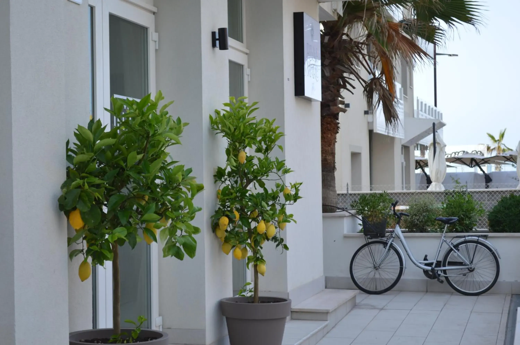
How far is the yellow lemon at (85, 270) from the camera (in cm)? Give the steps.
Endpoints: (84, 259), (84, 281)
True span ≈ 10.0 cm
Span in pixels = 281 - 259 = 22 px
Focal length ≈ 630 px
Depth = focal length × true span / span in pixels = 630 × 10.0 / 22 = 286.4 cm
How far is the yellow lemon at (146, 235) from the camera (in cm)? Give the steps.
Endpoints: (154, 224), (145, 241)
True span ≈ 9.1 cm
Span in pixels = √((154 - 145)² + (241 - 224)²) = 19 px
Depth = focal length × true span / span in pixels = 630 × 9.1 / 19 = 301.7 cm
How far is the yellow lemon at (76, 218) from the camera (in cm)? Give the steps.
Endpoints: (72, 210), (78, 229)
True span ≈ 8.7 cm
Span in pixels = √((78 - 72)² + (229 - 210)²) = 20 px
Depth = focal length × true span / span in pixels = 630 × 8.7 / 20 = 274.1 cm
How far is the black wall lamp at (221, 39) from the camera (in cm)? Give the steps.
Endpoints: (220, 27), (220, 50)
True span ≈ 17.6 cm
Span in pixels = 50 - 27 = 23 px
Depth = focal length × true span / span in pixels = 630 × 17.6 / 23 = 482.1 cm
